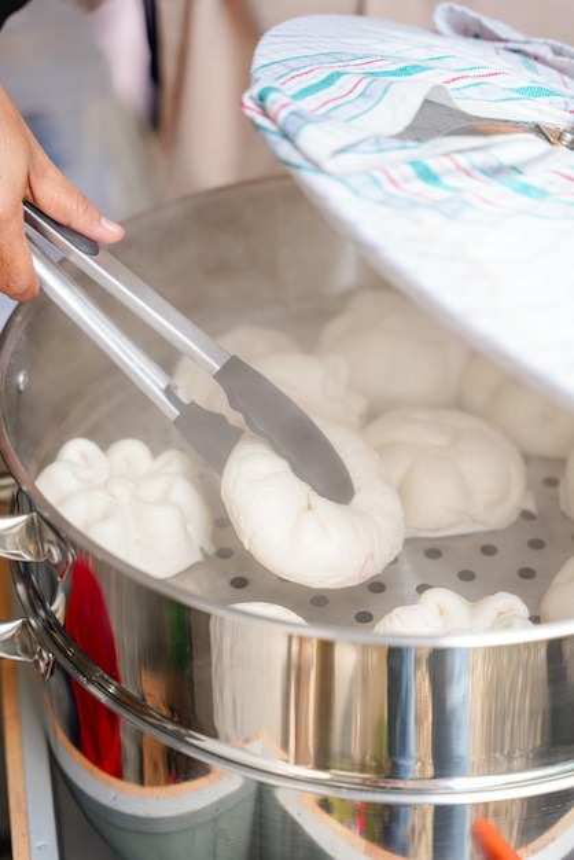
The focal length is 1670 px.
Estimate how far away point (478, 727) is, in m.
0.72
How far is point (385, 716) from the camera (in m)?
0.72
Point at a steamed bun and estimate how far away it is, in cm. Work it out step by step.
Location: (313, 517)
Edge pixels: (221, 482), (401, 544)
Apparent size = sqrt((401 - 221)**2 + (544 - 482)**2) = 190 px
Physical size ~ 9.5 cm
Distance from the camera = focal length * physical size / apparent size = 1670 * 9.5 / 190 = 83.5 cm
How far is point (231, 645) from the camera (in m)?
0.72
